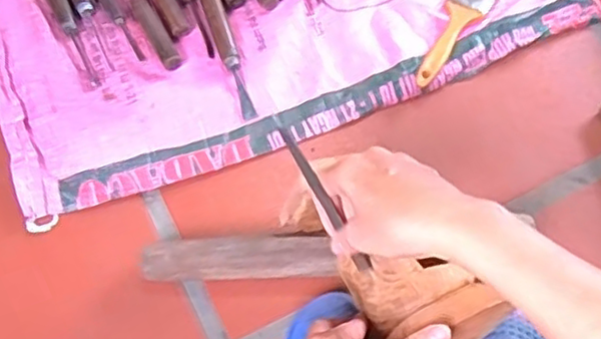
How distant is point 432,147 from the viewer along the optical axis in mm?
693

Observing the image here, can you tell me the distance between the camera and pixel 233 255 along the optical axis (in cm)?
56.9

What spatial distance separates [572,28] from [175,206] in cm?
46.3

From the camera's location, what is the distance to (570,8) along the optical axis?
2.413ft

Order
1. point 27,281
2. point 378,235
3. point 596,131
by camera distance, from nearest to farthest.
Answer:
point 378,235 → point 27,281 → point 596,131

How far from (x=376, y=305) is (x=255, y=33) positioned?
0.340 meters

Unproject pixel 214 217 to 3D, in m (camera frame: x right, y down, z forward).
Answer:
(-0.081, 0.045, 0.631)

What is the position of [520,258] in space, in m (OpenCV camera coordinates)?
(0.118, 0.048, 0.360)

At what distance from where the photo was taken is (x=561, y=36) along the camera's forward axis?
2.376ft

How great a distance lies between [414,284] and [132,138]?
312mm

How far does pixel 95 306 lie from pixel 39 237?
0.278ft

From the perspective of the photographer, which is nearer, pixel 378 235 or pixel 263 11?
pixel 378 235

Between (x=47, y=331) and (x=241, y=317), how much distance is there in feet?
0.541

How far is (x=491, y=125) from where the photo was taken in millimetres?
690

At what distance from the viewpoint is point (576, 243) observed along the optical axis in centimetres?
60.6

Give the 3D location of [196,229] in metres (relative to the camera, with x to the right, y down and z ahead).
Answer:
(-0.098, 0.056, 0.626)

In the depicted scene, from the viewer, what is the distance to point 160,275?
0.575 m

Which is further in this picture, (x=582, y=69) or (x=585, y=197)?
(x=582, y=69)

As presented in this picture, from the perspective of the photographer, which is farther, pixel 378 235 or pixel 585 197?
pixel 585 197

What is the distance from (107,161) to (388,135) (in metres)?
0.278

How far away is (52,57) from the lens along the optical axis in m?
0.687

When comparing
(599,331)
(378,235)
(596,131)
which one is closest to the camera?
(599,331)

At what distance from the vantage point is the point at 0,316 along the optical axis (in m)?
0.562
